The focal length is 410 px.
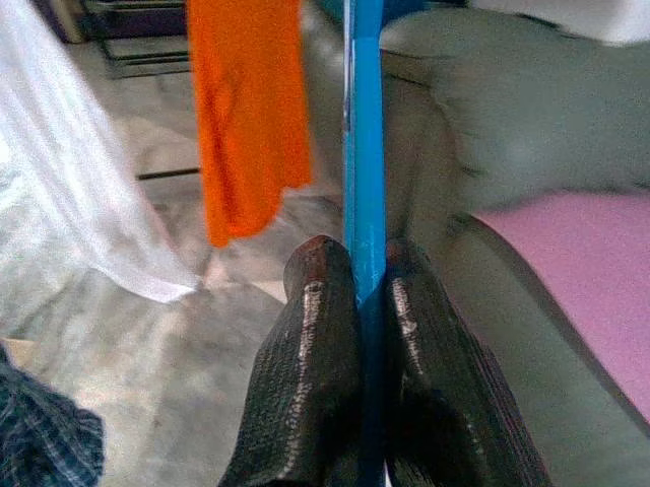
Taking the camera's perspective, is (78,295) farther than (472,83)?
Yes

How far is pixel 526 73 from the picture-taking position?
53.2 centimetres

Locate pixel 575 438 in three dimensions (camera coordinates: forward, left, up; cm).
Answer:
(40.2, -24.3, -19.5)

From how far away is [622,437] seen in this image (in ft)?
1.234

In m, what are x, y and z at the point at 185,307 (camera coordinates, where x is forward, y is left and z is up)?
(0.926, 0.318, -0.155)

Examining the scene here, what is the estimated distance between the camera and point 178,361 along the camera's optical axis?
2.752 feet

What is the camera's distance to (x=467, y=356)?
0.061 metres

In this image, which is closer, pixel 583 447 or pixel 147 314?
pixel 583 447

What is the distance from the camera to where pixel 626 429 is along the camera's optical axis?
0.376 metres

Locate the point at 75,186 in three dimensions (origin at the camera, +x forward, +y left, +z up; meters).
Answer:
(0.607, 0.372, 0.078)

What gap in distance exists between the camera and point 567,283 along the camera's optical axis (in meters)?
0.448

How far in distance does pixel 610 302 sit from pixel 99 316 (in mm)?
934

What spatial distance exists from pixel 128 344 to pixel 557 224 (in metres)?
0.819

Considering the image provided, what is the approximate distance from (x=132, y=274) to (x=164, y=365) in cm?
21.5

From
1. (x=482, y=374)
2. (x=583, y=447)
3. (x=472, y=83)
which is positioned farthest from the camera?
(x=472, y=83)

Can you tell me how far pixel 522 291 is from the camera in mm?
468

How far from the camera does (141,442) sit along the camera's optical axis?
733 mm

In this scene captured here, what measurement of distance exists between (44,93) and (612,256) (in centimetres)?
72.2

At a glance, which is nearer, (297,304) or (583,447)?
(297,304)

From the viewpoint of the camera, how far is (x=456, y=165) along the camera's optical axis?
53.9 centimetres

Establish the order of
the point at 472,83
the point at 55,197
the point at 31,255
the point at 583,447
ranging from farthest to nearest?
the point at 31,255, the point at 55,197, the point at 472,83, the point at 583,447

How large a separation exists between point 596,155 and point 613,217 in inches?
3.29

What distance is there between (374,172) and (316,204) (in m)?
1.087
